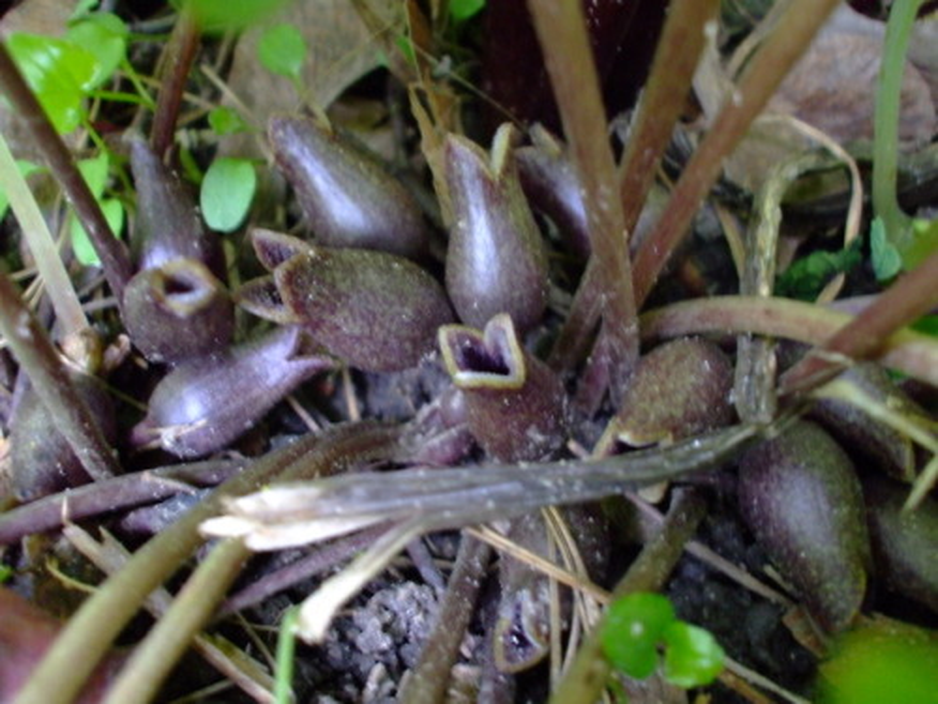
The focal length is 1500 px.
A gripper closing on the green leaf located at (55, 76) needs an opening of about 9mm.
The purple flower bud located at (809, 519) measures 14mm across.
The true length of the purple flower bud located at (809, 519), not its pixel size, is 25mm.
